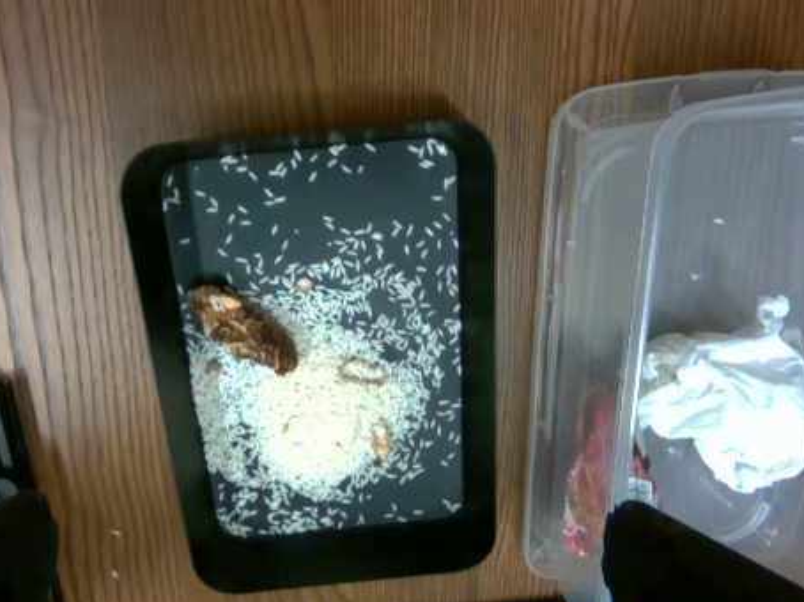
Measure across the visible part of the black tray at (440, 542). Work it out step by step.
Real span ≈ 20.5 cm
Opposite edges: (157, 372), (492, 343)
Span in the image = sqrt((492 - 157)^2 + (372 - 343)^2) = 336 px
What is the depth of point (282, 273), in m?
0.333
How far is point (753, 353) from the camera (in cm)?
31.6
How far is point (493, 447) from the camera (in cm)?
37.6
